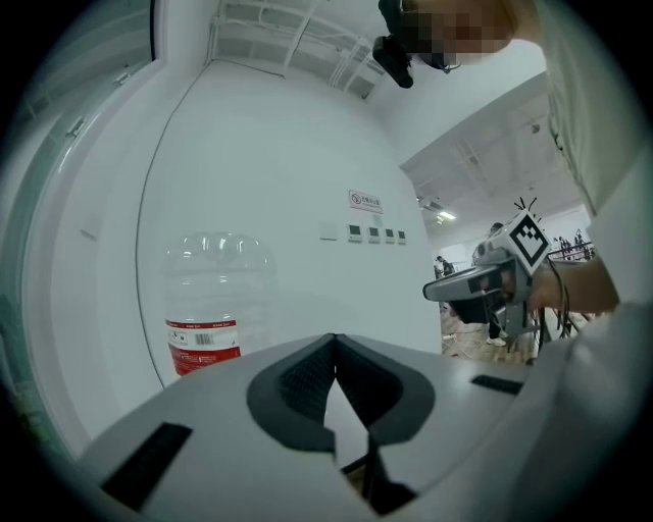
I'd like the distance from the camera to the bottle at pixel x=209, y=305. Use inches. Format: JSON
=> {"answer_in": 7.6}
How far back from the lens is point x=311, y=275, in inches? Format: JSON
=> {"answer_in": 24.8}
Let me know whether point x=344, y=149 is farther from the camera than 10 in. Format: JSON
=> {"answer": true}
Tell me: point x=394, y=195 or point x=453, y=252, which is nearer the camera? Format: JSON
=> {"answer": "point x=394, y=195"}
